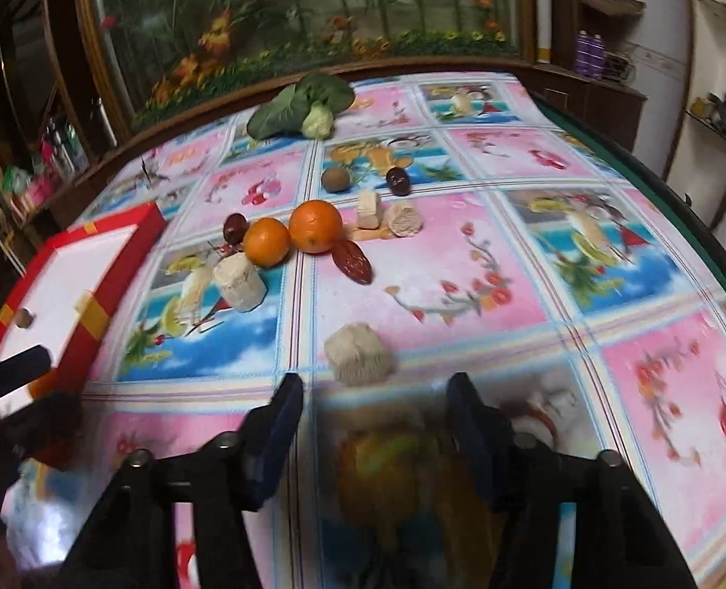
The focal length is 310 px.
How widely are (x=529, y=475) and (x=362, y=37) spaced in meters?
1.268

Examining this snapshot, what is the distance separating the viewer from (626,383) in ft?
0.343

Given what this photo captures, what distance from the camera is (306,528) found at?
0.302 feet

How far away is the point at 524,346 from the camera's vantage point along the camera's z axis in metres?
0.130

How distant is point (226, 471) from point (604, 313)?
17.9cm

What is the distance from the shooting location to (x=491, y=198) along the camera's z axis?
0.208m

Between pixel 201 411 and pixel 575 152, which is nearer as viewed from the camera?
pixel 201 411

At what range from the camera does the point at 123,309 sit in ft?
0.630

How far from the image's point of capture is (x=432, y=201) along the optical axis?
0.695 feet

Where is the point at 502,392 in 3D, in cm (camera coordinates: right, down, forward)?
(5.8, 4.1, 11.8)

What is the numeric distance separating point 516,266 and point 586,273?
0.046m

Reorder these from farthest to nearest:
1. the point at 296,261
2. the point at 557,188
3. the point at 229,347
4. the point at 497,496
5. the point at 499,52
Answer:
1. the point at 499,52
2. the point at 557,188
3. the point at 296,261
4. the point at 229,347
5. the point at 497,496

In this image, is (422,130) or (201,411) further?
(422,130)

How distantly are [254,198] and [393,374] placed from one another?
0.667 feet

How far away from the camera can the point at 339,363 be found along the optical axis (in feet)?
0.383

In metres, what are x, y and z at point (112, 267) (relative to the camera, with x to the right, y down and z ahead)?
(-0.198, -0.023, 0.189)

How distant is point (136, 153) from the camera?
98.3 cm

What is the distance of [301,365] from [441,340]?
0.215ft

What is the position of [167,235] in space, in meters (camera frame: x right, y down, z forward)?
(-0.182, -0.056, 0.248)

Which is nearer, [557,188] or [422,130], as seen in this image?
[557,188]

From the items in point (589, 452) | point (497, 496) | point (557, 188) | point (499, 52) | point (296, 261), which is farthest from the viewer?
point (499, 52)

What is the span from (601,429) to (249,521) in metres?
0.150

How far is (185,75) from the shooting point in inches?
32.95
